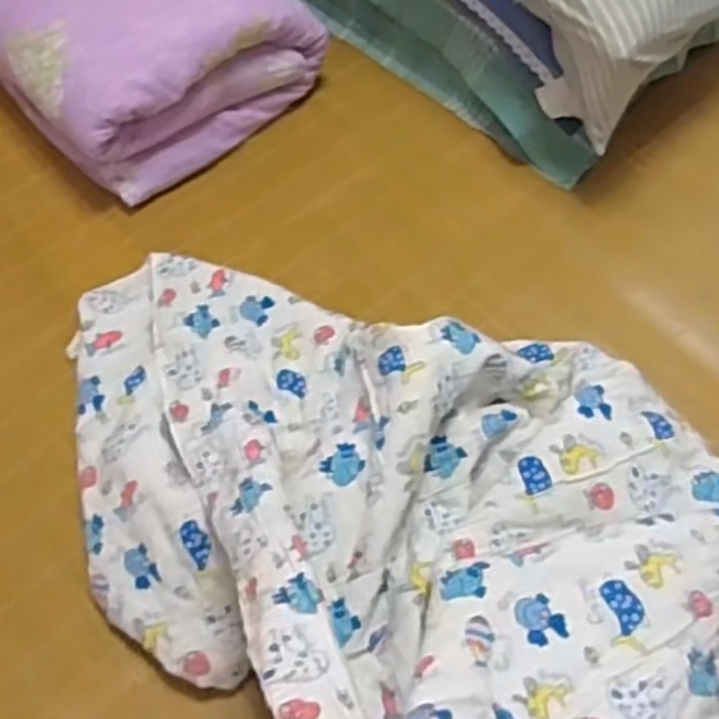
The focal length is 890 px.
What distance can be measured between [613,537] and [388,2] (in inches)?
28.27

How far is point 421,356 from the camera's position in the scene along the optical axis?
753 millimetres

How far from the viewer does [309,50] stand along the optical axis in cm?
104.4

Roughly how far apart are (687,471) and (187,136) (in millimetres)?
646

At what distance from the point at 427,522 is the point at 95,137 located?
1.675 feet

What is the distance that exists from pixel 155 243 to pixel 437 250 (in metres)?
0.315

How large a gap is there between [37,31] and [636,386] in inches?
28.91

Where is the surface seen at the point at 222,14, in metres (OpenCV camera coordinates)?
(-0.150, -0.376, 0.946)

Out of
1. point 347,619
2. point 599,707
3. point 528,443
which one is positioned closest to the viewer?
point 599,707

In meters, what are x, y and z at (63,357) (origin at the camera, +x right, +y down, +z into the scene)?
(-0.297, -0.006, 0.939)

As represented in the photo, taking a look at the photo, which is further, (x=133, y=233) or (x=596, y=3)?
(x=133, y=233)

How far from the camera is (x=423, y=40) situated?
108.1 centimetres

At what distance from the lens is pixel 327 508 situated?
2.522 feet

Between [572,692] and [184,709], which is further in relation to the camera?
[184,709]

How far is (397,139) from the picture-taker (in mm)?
1046

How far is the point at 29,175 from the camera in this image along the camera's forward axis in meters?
1.055

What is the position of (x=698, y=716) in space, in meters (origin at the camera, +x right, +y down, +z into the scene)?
(0.231, 0.238, 0.629)

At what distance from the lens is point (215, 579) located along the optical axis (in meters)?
0.771

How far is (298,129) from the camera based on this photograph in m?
1.064

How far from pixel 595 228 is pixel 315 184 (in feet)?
1.084

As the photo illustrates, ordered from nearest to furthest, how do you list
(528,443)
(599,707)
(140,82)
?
1. (599,707)
2. (528,443)
3. (140,82)

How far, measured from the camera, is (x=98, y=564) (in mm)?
805

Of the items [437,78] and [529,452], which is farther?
[437,78]
